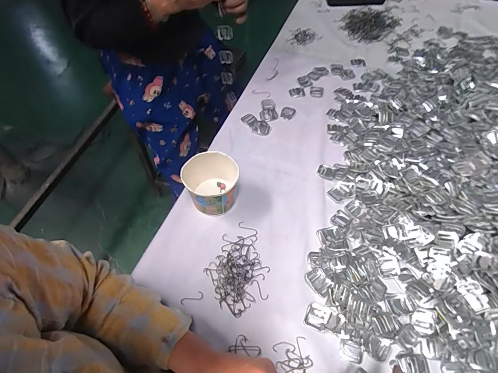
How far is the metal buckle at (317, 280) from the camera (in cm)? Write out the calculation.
Opposite edges: (308, 271), (326, 292)
Physical size ≈ 4.3 cm
Size in the image = √((326 − 308)² + (292 − 271)²) = 28 px
Focal length ≈ 280 px
Distance from the camera = focal length × physical size ÷ size in the image = 280 × 4.3 ÷ 28 = 43.0 cm
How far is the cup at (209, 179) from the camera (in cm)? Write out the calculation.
Opposite edges: (209, 150), (209, 215)
Physical size ≈ 11.3 cm
Size in the image = 215 − 150 = 65 px
Distance from the camera = focal length × physical size ÷ size in the image = 280 × 11.3 ÷ 65 = 48.7 cm
